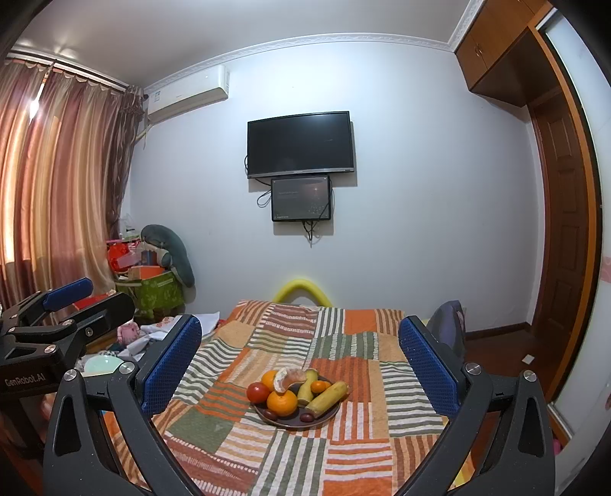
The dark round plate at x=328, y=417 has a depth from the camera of 0.39 meters.
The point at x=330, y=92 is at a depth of 1.43 meters.
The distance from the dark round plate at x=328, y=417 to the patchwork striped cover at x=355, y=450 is 0.10 meters.
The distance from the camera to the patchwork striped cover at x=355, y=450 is 0.31 meters.
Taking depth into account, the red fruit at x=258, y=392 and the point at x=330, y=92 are 1.80 meters apart.
